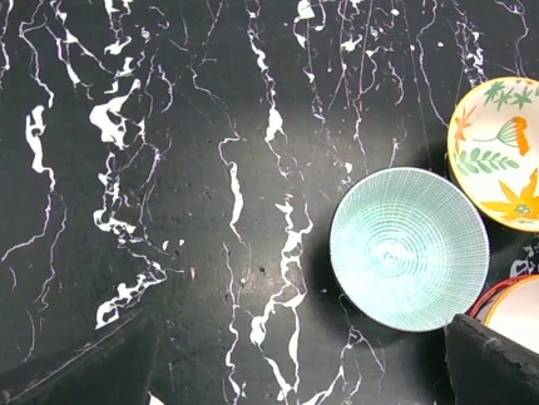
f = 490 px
Is the mint green bowl located at <408, 241> less than 50 cm from where the fingers end? Answer: yep
Test item: indicate whether the cream flowered bowl located at <522, 146> is located left or right of the gripper. Answer: Right.
Say how far the tool tip is from the orange flower located at <528, 206>. Round it. Answer: 31 cm.
From where this photo was taken, how far away is the cream flowered bowl located at <522, 146>? Round it. Answer: Roughly 40 cm.
